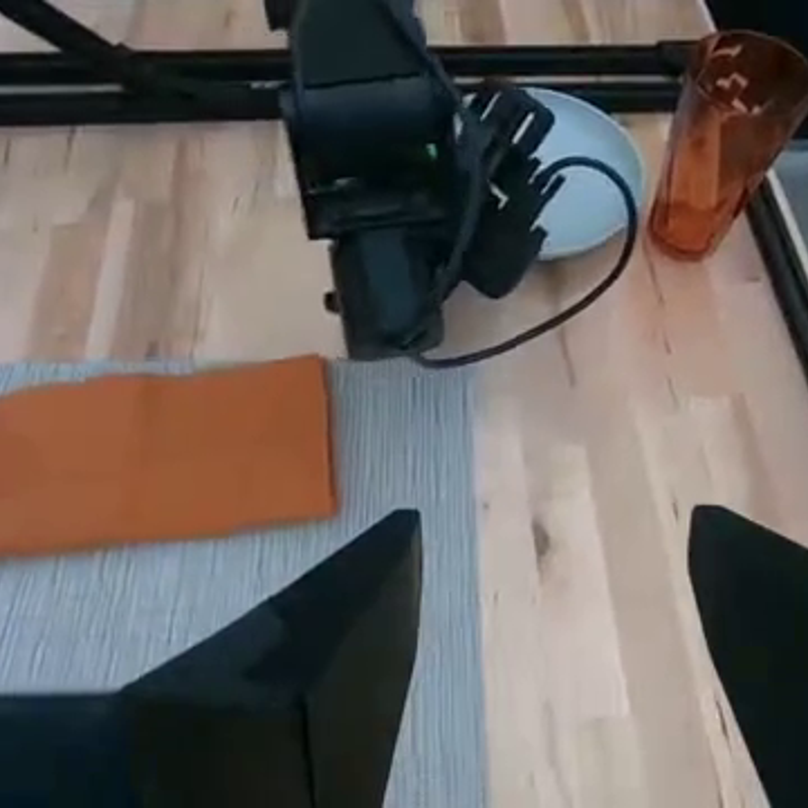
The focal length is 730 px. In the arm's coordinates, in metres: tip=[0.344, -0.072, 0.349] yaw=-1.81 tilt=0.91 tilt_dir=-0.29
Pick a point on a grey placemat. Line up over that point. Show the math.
Grey placemat: pixel (54, 625)
Spot straight below the gripper: (466, 763)
Error right in the picture ≈ -0.249 m
Error up in the picture ≈ 0.072 m
Picture right, in the arm's axes = (cos(yaw), sin(yaw)) = (cos(-1.81), sin(-1.81)) = (-0.237, -0.972)
Picture up, in the arm's axes = (-sin(yaw), cos(yaw)) = (0.972, -0.237)
Move = error right · picture right + error up · picture up = -0.249 · (-0.237, -0.972) + 0.072 · (0.972, -0.237) = (0.129, 0.225) m
New position = tip + move = (0.344, -0.072) + (0.129, 0.225) = (0.473, 0.153) m
Length of the move = √(0.129² + 0.225²) = 0.259 m
Lined up already (within 0.02 m)? 0.259 ≥ 0.02, so no
